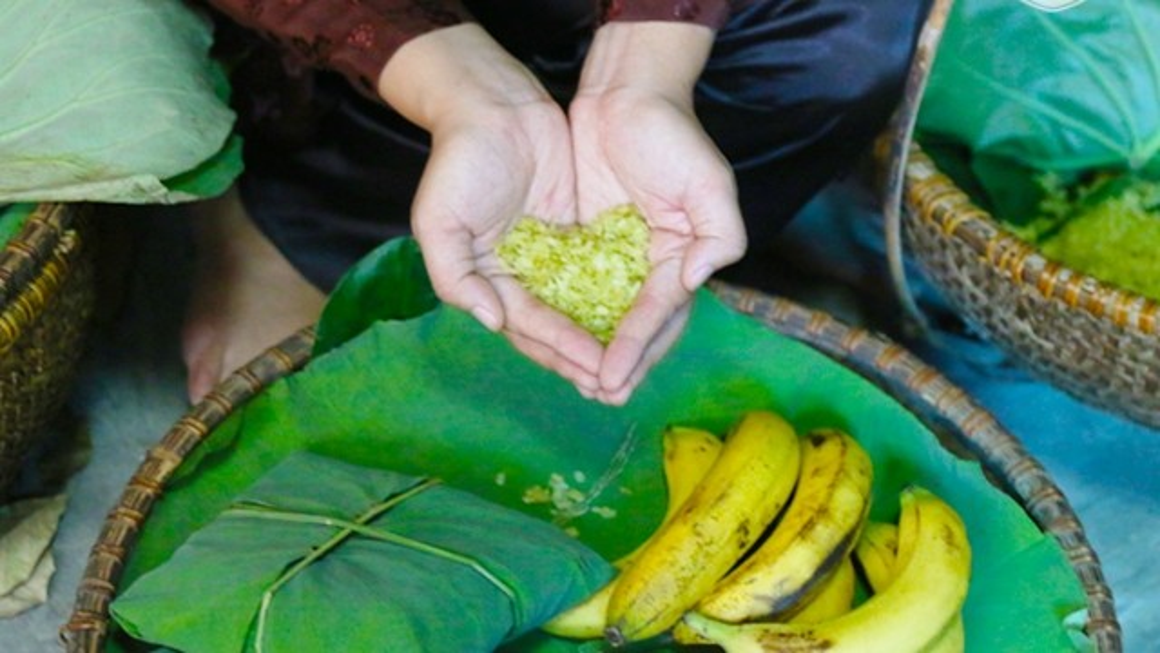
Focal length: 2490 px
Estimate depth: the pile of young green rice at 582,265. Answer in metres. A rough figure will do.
Roughly 1.33 metres.
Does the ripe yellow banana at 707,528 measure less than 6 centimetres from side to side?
Yes
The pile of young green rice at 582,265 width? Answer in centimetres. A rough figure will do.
Best guess: 8 centimetres.
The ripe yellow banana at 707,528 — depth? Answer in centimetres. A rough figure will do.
Estimated at 124 centimetres.
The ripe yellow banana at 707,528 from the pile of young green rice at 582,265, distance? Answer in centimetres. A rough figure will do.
They're about 17 centimetres apart.
